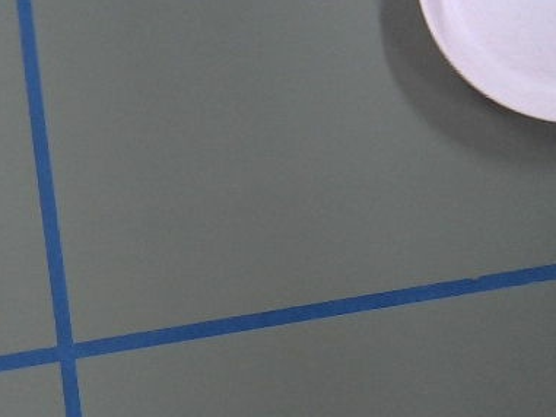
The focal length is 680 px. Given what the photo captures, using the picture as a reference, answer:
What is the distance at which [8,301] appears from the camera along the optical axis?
0.419 meters

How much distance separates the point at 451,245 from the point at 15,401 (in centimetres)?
29.7

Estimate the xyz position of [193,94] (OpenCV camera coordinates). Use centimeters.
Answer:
(-5.6, -7.6, 44.7)

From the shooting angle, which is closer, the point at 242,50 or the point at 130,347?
the point at 130,347

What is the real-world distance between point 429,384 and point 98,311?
0.216 metres

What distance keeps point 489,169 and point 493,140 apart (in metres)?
0.020

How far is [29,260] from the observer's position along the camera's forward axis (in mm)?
423

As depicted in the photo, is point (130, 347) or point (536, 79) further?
point (536, 79)

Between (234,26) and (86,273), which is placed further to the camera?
(234,26)

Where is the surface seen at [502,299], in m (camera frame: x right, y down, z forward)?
(0.143, 0.059, 0.452)

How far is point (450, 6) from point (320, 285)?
20.3 centimetres

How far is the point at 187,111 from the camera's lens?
44.5cm

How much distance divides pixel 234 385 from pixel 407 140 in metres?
0.196

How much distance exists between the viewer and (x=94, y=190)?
433 mm

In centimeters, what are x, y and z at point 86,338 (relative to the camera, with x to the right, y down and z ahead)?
(-12.2, 8.3, 42.1)

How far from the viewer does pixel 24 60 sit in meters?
0.438

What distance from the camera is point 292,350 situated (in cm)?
43.4

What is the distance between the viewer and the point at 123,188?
43.5 centimetres

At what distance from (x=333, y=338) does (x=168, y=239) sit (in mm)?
123

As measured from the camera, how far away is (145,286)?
42.9 cm

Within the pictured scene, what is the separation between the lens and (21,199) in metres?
0.427
